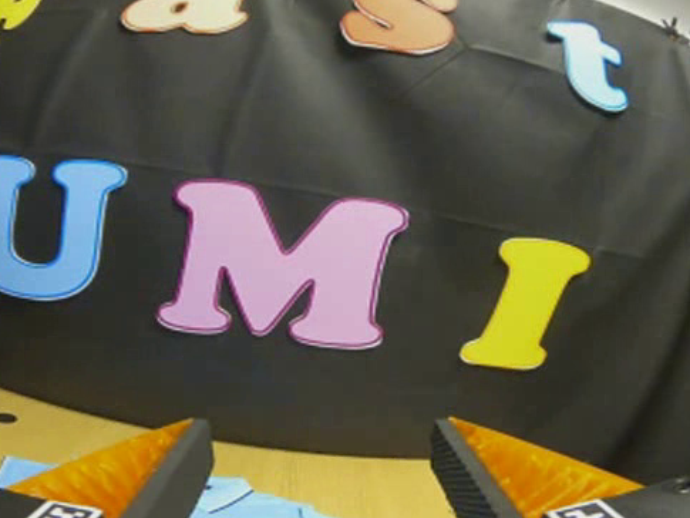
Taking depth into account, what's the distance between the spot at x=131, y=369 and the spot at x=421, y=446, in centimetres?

approx 59 centimetres

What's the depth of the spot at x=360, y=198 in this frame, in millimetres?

I'd say 687 millimetres.

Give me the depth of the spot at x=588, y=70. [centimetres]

Maybe 68 centimetres.

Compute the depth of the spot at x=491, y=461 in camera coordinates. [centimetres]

The spot at x=491, y=461 sits about 11 centimetres away.

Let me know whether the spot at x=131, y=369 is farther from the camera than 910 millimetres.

no

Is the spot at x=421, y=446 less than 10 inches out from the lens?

no

